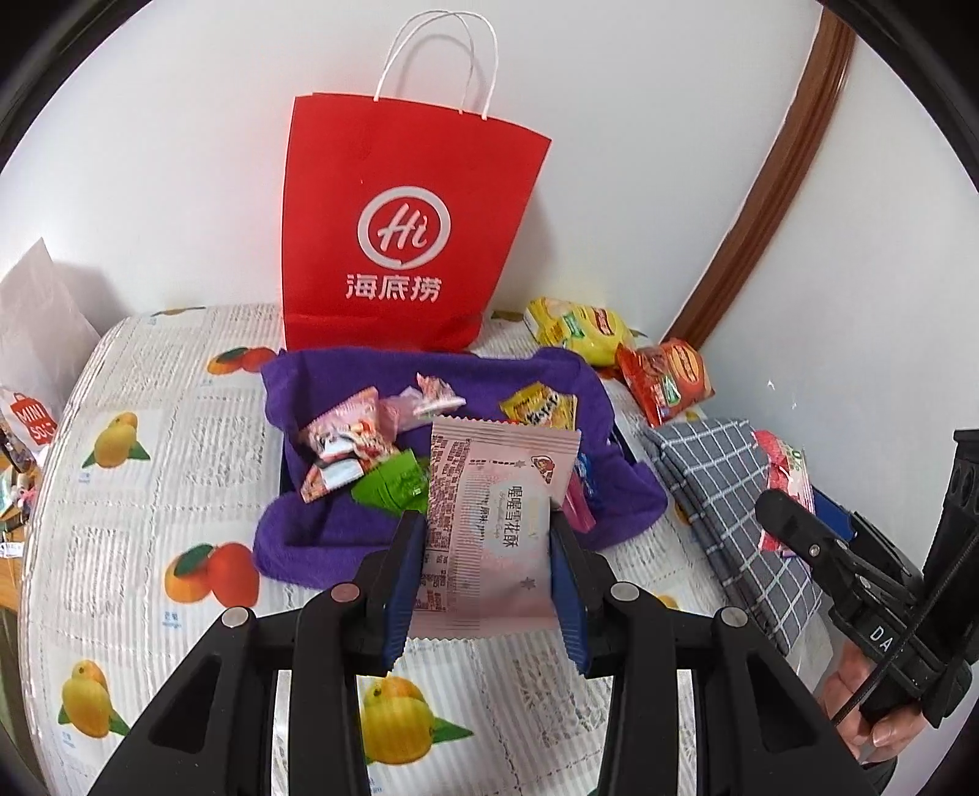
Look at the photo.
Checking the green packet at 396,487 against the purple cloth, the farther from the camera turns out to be the purple cloth.
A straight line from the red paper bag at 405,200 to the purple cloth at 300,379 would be 186 millimeters long.
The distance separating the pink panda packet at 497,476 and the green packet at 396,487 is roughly 151 millimeters.
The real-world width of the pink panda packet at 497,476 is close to 37 millimeters.
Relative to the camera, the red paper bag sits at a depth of 281 millimeters.
